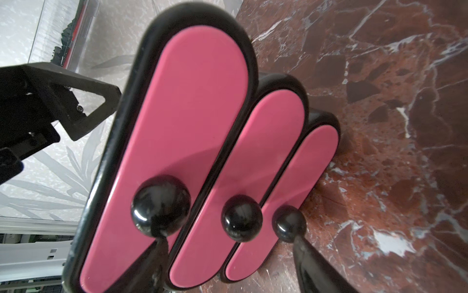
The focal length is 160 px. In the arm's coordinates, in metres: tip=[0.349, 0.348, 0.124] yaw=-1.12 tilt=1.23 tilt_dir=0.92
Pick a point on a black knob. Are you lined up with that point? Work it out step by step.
Black knob: pixel (241, 215)
Where the gripper would land if lowered straight down: (324, 247)
Offset right in the image ≈ -0.003 m
Offset up in the image ≈ 0.016 m
Image right, in the arm's axes = (cos(yaw), sin(yaw)) = (cos(-1.12), sin(-1.12)) = (0.436, -0.900)
Image up, in the arm's axes = (-sin(yaw), cos(yaw)) = (0.900, 0.436)
Move = offset right × image right + offset up × image up = -0.003 × (0.436, -0.900) + 0.016 × (0.900, 0.436) = (0.013, 0.010) m
New position = tip + move = (0.349, 0.348) + (0.013, 0.010) = (0.362, 0.358) m
Length of the move = √(0.013² + 0.010²) = 0.016 m
Lined up (within 0.02 m)? 0.016 < 0.02, so yes
